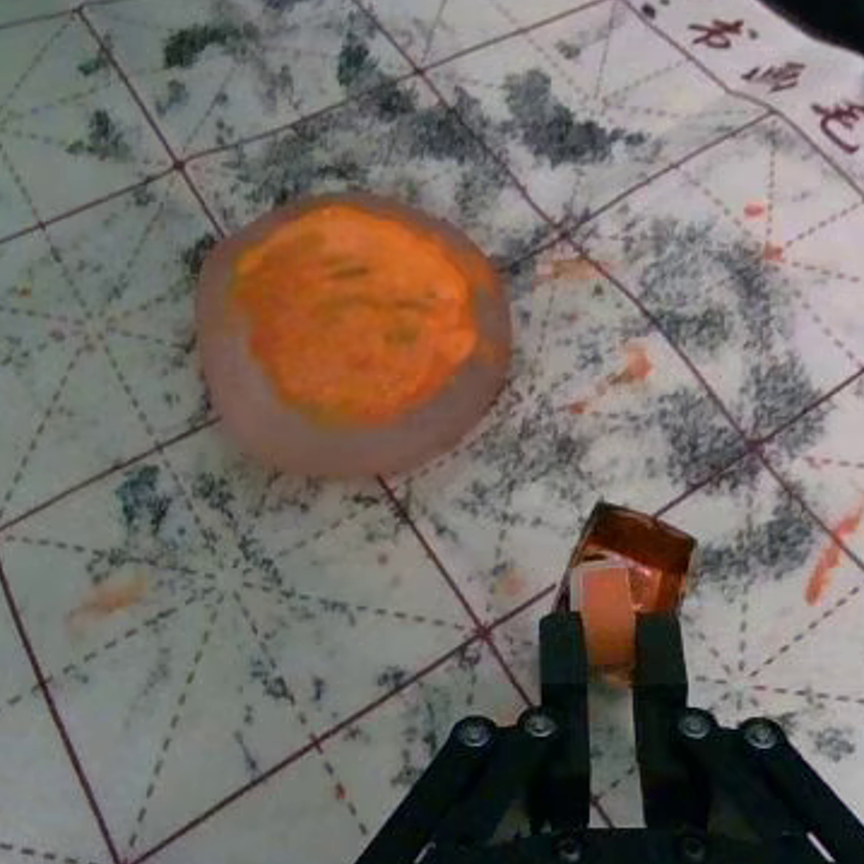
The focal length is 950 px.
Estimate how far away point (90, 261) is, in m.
0.312
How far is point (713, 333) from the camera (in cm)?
30.6
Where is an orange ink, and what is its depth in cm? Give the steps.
Position in the image: (354, 299)
Edge pixels: (260, 364), (461, 255)
Size in pixels = sqrt((461 - 260)^2 + (364 - 255)^2) = 229 px
Actual size ≈ 7.0 cm
Depth = focal length * actual size / size in pixels = 950 * 7.0 / 229 = 29.0 cm
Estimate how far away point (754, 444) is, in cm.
28.9
